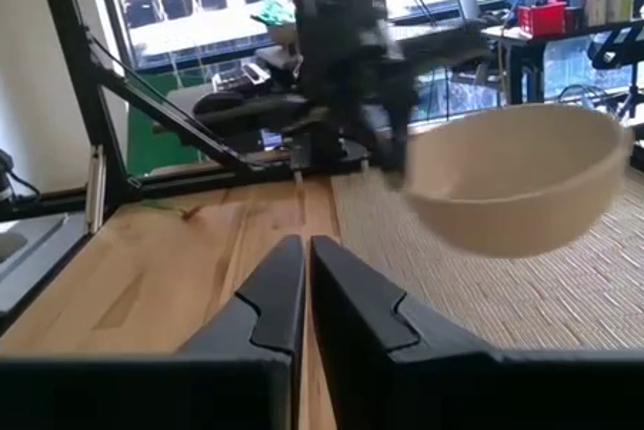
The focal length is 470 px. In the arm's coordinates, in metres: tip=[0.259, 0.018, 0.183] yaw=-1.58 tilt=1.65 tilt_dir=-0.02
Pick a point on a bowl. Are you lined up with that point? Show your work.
Bowl: at (520, 165)
Spot straight below the gripper: below the picture
Offset right in the picture ≈ 0.176 m
Offset up in the picture ≈ 0.252 m
Picture right, in the arm's axes = (cos(yaw), sin(yaw)) = (cos(-1.58), sin(-1.58)) = (-0.009, -1.000)
Picture up, in the arm's axes = (-sin(yaw), cos(yaw)) = (1.000, -0.009)
Move = offset right × picture right + offset up × picture up = 0.176 × (-0.009, -1.000) + 0.252 × (1.000, -0.009) = (0.250, -0.178) m
Target = tip + move = (0.259, 0.018) + (0.250, -0.178) = (0.509, -0.160) m
Distance to move = √(0.250² + (-0.178)²) = 0.307 m
Lined up (within 0.02 m)? 0.307 ≥ 0.02, so no
